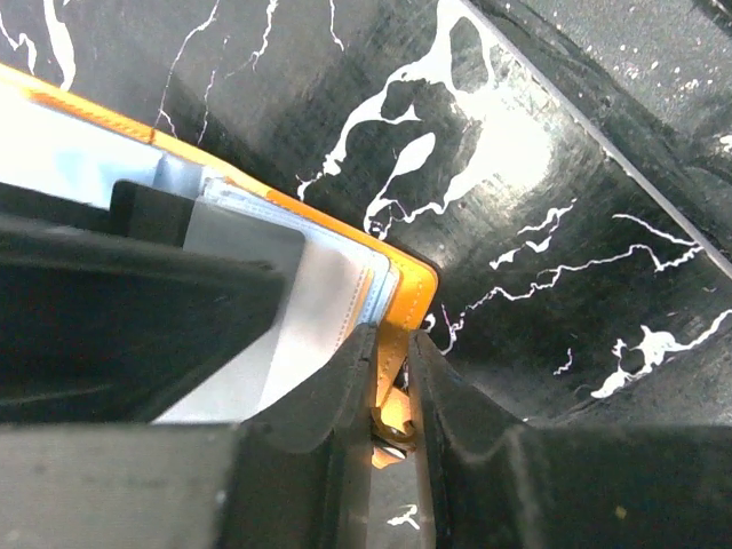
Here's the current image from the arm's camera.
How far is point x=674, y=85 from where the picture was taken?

about 10.7 centimeters

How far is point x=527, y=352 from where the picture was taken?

about 13.5 centimeters

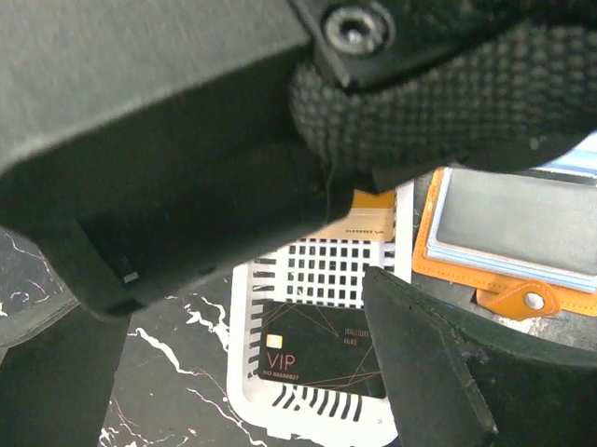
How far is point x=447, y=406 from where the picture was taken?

about 9.0 centimeters

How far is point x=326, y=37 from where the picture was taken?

about 4.7 centimeters

